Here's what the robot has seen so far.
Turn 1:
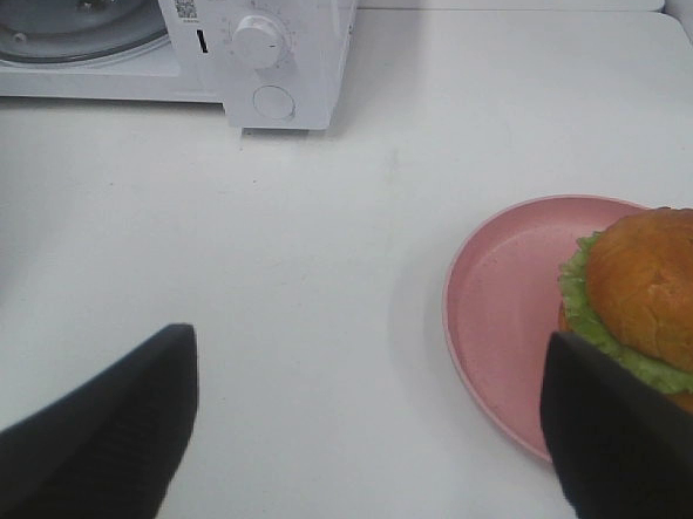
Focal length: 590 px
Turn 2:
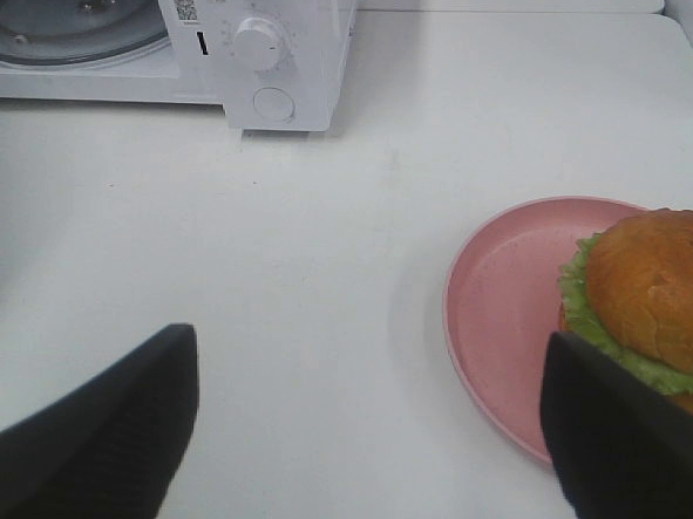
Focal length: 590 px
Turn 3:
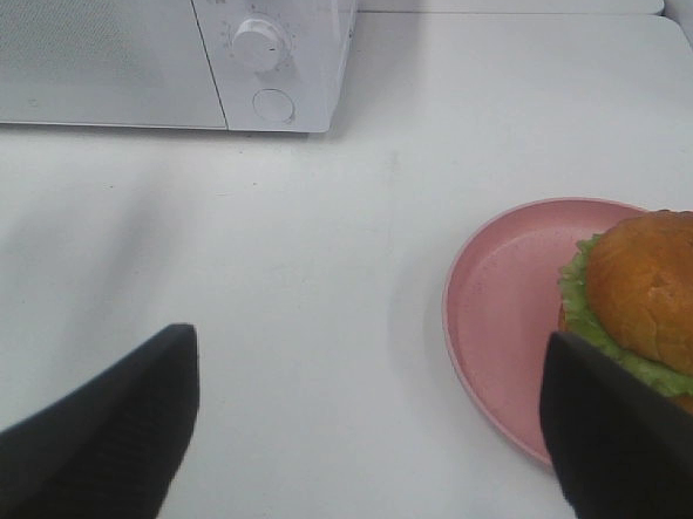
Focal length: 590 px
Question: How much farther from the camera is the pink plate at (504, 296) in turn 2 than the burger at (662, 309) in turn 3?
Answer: 133 mm

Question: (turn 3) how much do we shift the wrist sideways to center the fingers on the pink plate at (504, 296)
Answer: right: 92 mm

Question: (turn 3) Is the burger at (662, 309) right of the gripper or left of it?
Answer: right

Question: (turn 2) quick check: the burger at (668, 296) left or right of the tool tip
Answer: right

